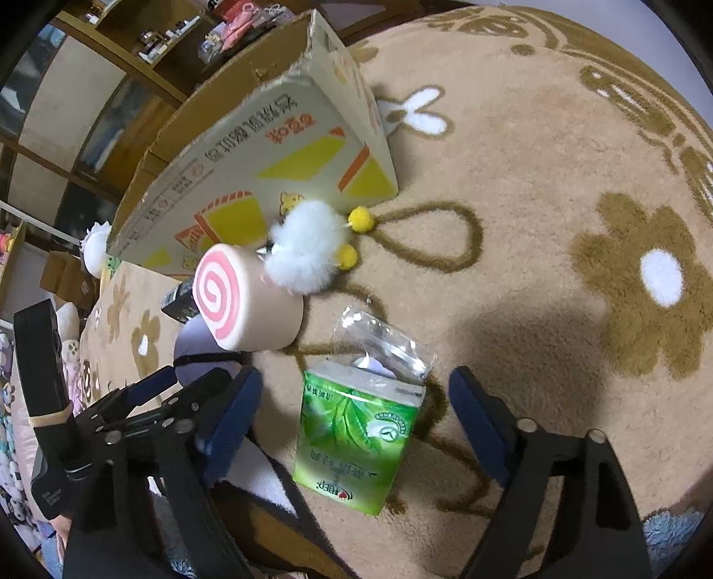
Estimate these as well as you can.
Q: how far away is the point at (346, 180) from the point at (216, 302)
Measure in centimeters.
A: 10.9 centimeters
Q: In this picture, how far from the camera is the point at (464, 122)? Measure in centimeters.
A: 16.0 centimeters
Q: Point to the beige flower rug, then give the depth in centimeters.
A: (579, 222), 11.3 centimeters
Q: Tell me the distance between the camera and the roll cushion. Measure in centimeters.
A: 14.4 centimeters
